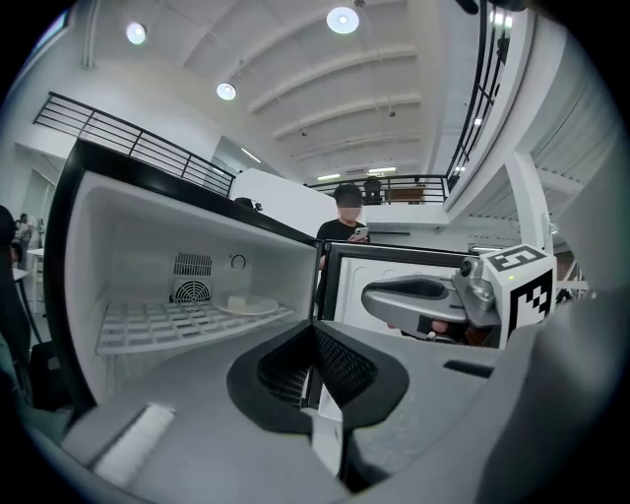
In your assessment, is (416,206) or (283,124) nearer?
(416,206)

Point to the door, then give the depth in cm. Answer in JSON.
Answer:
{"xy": [343, 291], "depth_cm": 30.8}

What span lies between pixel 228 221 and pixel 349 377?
0.585ft

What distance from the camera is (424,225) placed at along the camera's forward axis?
3015mm

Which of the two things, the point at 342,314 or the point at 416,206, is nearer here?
the point at 342,314

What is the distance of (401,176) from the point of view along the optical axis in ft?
10.811

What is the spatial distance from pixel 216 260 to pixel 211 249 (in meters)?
0.031

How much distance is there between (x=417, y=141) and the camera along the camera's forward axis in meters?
3.814

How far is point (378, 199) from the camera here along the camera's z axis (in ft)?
11.683

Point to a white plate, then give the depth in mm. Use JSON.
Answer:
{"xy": [251, 308], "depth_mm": 290}

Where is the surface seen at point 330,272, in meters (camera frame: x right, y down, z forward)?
(0.036, 0.049, 0.320)

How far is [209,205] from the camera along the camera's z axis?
13.1cm

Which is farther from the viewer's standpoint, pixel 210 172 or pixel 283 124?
pixel 283 124

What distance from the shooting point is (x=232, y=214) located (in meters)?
0.157

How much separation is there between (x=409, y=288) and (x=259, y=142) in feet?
20.710

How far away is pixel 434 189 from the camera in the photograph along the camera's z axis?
2879 millimetres

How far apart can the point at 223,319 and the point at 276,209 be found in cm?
294.0

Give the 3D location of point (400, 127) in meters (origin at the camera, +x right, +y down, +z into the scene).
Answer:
(2.762, -3.931, 3.549)

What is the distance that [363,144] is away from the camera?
4629 millimetres

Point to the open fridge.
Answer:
(118, 231)
